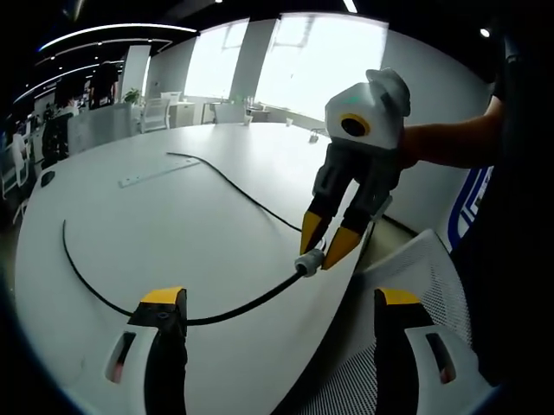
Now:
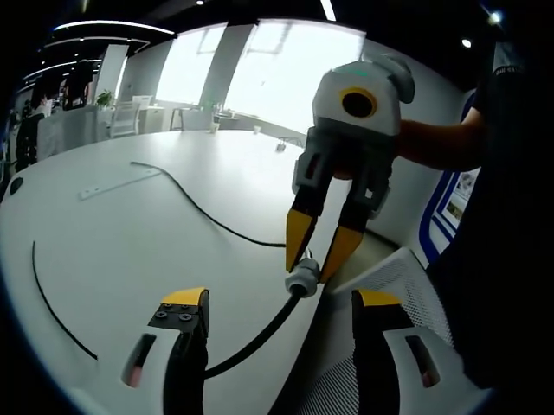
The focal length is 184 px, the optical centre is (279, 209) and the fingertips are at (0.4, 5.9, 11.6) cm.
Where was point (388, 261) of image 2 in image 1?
[415, 242]
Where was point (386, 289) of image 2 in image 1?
[413, 268]
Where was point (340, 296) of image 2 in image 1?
[370, 275]
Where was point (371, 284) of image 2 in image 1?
[400, 263]
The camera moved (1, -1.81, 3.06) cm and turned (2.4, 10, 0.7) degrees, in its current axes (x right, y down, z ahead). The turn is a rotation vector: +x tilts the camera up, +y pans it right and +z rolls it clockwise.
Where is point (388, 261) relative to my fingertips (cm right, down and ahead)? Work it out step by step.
In image 1: (415, 242)
Lens distortion: too large to triangulate
Estimated depth ≈ 25.8 cm
Right of the camera ≈ 18.0 cm
Down from the camera ≈ 8.7 cm
Offset = (right, down, depth) − fingertips = (18.0, 8.7, 25.8) − (0.4, 5.9, 11.6) = (17.6, 2.8, 14.2) cm
Would closing now pinch that exact spot? no
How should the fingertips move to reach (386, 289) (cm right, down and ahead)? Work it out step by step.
In image 1: (413, 268)
Lens distortion: too large to triangulate
Estimated depth ≈ 23.3 cm
Right of the camera ≈ 16.8 cm
Down from the camera ≈ 12.5 cm
Offset = (right, down, depth) − fingertips = (16.8, 12.5, 23.3) − (0.4, 5.9, 11.6) = (16.4, 6.6, 11.7) cm
Would closing now pinch that exact spot? no
